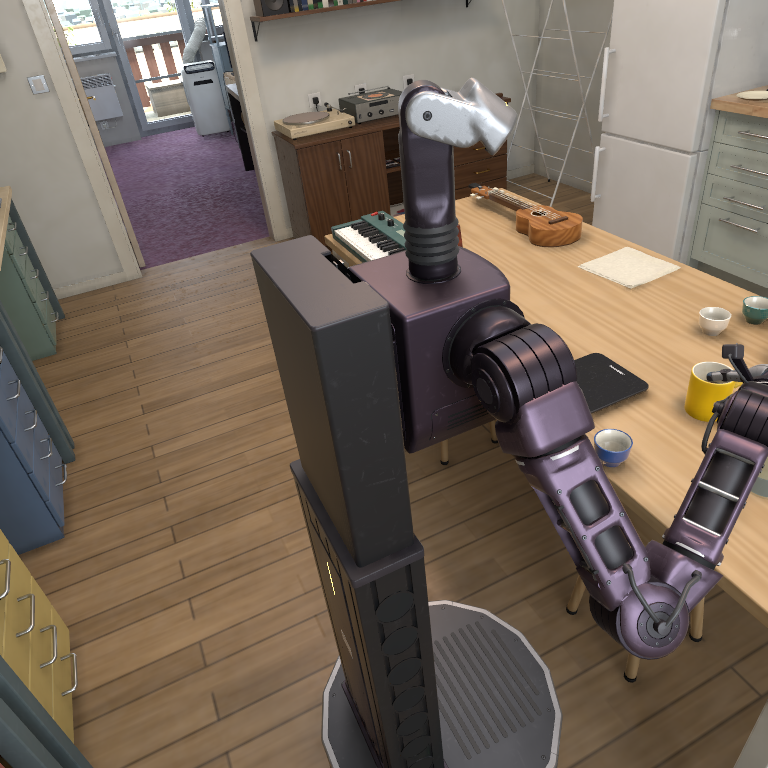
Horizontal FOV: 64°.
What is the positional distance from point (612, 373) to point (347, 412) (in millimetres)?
876

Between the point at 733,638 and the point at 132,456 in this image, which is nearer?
the point at 733,638

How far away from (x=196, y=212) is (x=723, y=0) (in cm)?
389.0

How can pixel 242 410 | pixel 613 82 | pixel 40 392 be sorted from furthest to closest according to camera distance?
pixel 613 82 > pixel 242 410 > pixel 40 392

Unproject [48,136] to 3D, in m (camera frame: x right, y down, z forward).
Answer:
(-1.898, -1.400, 3.458)

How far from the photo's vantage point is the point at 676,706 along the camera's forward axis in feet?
4.946

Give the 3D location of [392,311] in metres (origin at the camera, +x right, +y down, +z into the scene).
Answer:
(0.010, -0.083, 0.701)

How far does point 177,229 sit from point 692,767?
457.2 centimetres

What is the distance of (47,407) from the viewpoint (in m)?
2.377

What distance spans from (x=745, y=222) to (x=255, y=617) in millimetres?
2680

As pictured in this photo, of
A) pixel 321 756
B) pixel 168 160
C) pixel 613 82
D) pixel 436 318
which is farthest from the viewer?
pixel 168 160

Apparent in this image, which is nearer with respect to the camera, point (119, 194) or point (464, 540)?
point (464, 540)

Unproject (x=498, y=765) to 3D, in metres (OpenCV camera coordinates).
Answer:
(0.228, 0.760, 1.217)

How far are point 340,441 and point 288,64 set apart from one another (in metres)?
3.786

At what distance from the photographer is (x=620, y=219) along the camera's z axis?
3.364 m

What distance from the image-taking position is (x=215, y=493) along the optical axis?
229.3 centimetres

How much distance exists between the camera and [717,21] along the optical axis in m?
2.533

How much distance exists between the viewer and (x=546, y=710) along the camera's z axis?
4.245ft

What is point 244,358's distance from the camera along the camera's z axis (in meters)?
3.069

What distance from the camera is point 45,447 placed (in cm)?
228.5

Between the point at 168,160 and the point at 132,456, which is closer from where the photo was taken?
the point at 132,456

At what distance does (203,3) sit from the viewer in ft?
22.933

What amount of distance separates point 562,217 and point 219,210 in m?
3.711
